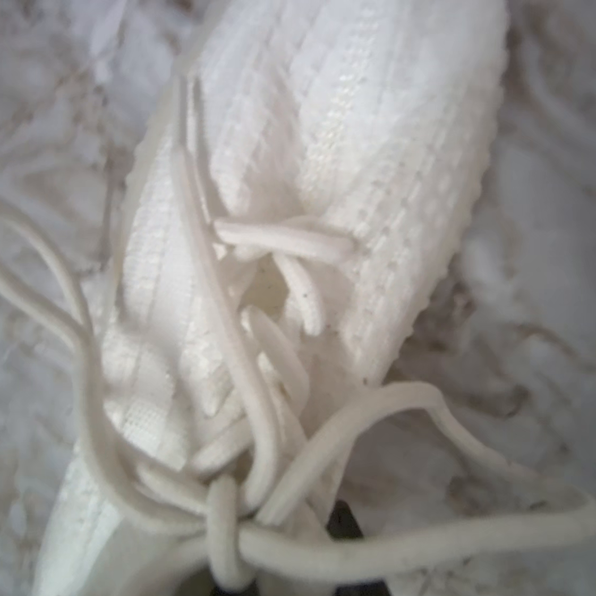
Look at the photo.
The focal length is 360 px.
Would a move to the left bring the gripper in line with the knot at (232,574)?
yes
